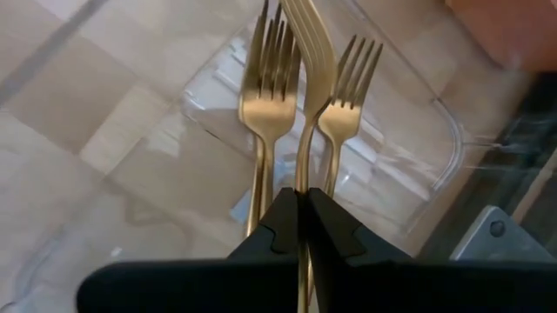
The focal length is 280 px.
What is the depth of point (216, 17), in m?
0.14
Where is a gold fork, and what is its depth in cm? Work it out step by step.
Position in the image: (270, 83)
Endpoints: (240, 116), (293, 121)
Span in the image = √((293 - 240)² + (121 - 116)²) = 53 px
True span ≈ 2.6 cm
Distance = focal length × true span / span in the image = 280 × 2.6 / 53 = 13.7 cm
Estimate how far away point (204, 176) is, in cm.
14.1
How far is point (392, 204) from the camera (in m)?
0.16
